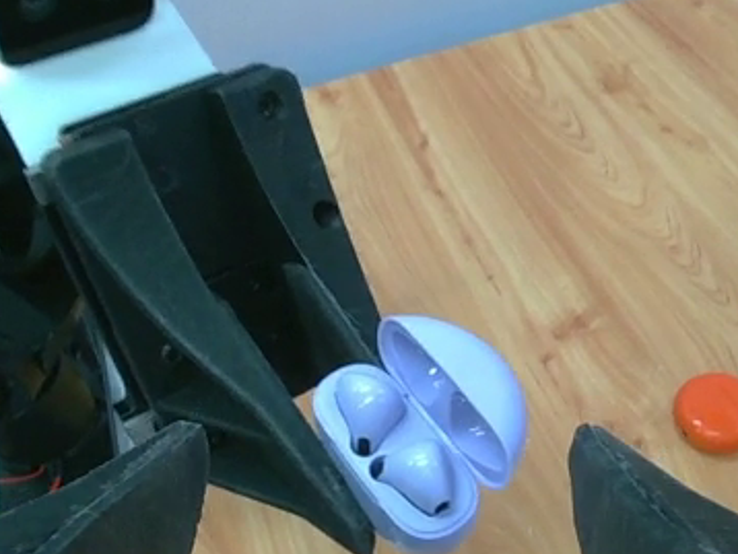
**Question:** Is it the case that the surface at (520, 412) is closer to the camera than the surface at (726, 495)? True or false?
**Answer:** true

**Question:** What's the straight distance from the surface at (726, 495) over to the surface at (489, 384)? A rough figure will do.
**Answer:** 32 centimeters

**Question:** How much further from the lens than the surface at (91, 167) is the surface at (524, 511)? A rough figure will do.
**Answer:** 23 centimeters

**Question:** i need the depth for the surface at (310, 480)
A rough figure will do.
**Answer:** 19 centimeters

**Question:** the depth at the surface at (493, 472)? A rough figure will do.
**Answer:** 17 centimeters

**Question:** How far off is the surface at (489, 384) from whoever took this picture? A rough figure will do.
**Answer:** 17 centimeters

